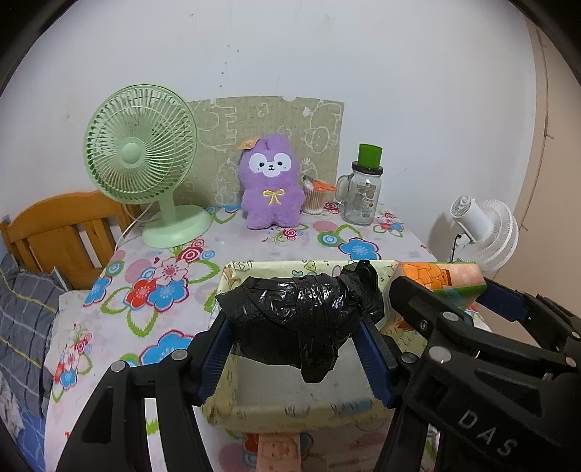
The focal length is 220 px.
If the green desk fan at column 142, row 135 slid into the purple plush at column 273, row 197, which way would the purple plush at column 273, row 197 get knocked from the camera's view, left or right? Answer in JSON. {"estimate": "right"}
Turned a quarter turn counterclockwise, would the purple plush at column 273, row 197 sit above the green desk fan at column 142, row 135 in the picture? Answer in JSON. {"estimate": "yes"}
